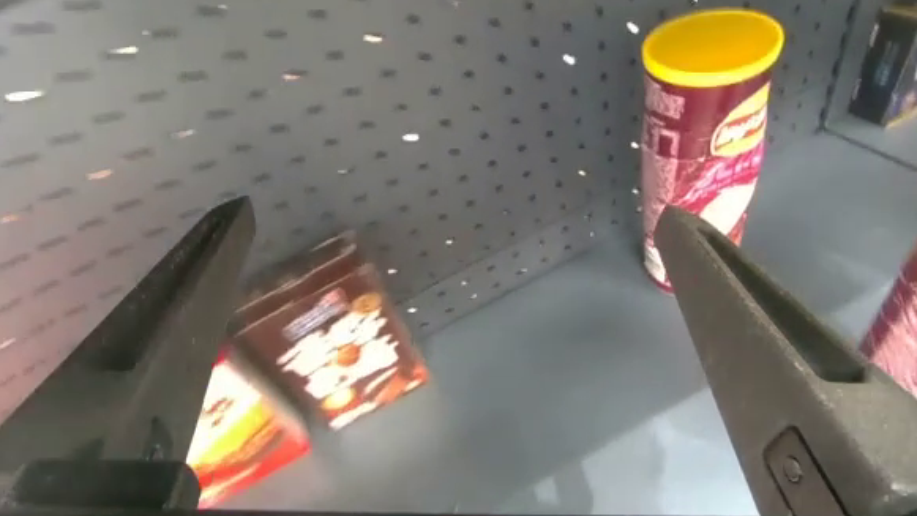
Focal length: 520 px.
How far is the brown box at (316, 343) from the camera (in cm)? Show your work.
Physical size ≈ 10.1 cm
Edges: (264, 372), (391, 304)
Size in the image = √((391 - 264)² + (372 - 304)²) = 144 px
Depth = focal length · physical size / size in the image = 520 · 10.1 / 144 = 36.5 cm
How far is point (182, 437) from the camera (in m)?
0.090
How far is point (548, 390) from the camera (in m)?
0.402
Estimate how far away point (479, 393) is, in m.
0.418
